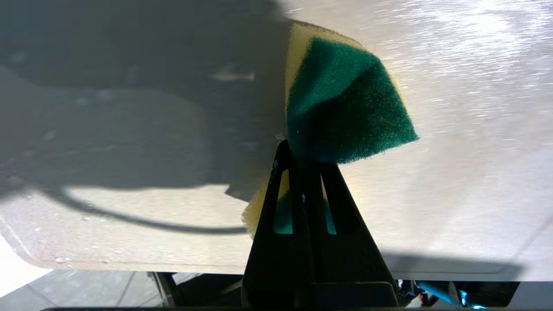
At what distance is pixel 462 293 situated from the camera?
418 millimetres
